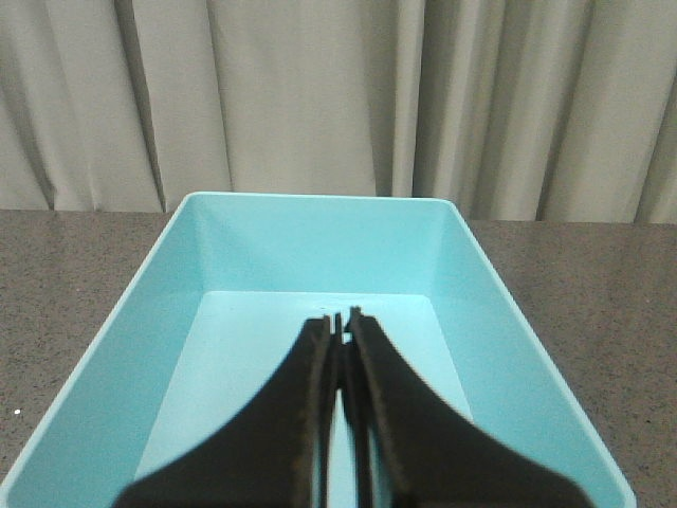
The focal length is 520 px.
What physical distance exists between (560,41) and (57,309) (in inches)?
23.79

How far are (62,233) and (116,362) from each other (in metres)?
0.38

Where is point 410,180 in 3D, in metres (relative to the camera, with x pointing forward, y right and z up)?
(0.688, 0.095, 0.066)

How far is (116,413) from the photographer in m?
0.29

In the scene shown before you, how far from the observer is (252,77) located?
0.62 meters

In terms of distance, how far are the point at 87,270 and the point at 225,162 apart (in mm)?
204

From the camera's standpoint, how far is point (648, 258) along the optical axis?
0.62m

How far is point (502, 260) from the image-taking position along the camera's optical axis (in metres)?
0.60

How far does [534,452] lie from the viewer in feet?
0.90

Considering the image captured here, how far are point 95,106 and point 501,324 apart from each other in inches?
19.96

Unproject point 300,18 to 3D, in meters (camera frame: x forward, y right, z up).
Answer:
(0.577, -0.043, 0.235)

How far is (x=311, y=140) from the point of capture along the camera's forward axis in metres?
0.64

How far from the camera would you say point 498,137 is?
69.3 cm

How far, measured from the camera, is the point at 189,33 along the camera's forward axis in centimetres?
56.7

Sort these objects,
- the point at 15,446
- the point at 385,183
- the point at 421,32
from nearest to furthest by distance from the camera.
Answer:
the point at 15,446 < the point at 421,32 < the point at 385,183

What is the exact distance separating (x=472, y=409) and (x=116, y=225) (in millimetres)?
470

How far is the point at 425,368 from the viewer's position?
41.5 cm

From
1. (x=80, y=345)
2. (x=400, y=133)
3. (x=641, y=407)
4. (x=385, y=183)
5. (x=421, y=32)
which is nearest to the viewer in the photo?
(x=641, y=407)

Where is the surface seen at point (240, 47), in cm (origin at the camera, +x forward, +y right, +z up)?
(60.1, -11.4, 21.1)

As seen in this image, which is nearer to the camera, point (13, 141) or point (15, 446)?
point (15, 446)

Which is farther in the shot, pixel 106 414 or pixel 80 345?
pixel 80 345

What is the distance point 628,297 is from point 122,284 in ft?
1.68

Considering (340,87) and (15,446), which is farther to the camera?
(340,87)
